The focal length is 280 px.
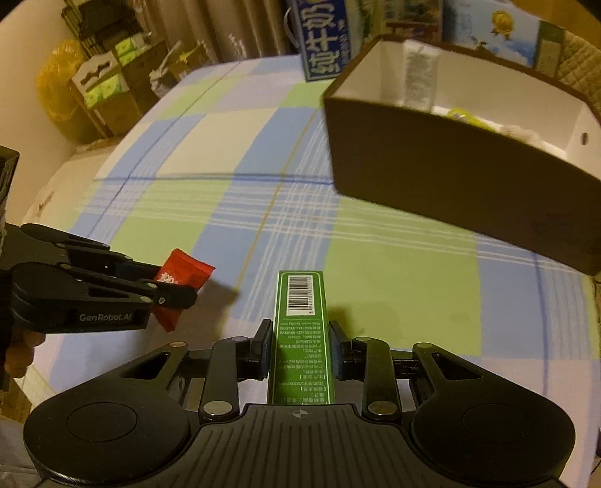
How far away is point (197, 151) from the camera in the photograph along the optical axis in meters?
0.403

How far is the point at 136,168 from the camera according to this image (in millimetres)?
419

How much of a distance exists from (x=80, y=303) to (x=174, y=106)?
23.24 inches

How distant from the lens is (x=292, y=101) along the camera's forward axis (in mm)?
436

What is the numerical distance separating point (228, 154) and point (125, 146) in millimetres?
295

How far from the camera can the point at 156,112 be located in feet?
1.745

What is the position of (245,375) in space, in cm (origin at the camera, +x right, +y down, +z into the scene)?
(-2.0, 4.2, 9.7)

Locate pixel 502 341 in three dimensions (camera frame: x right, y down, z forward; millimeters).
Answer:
(176, 71, 190)

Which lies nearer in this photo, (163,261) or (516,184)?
(516,184)

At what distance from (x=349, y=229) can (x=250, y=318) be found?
0.424ft

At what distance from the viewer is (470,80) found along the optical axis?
0.977 ft

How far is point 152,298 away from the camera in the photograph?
170 millimetres

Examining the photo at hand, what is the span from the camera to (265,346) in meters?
0.111

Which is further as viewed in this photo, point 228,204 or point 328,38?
point 328,38

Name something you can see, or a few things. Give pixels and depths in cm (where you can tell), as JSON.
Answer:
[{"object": "yellow bag", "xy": [56, 86]}, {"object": "open brown box", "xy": [450, 180], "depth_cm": 21.5}, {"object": "green carton", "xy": [301, 330], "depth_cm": 13.0}]

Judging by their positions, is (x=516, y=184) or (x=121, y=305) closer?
(x=121, y=305)

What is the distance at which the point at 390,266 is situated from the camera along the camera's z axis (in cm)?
25.0

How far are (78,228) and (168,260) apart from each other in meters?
0.310
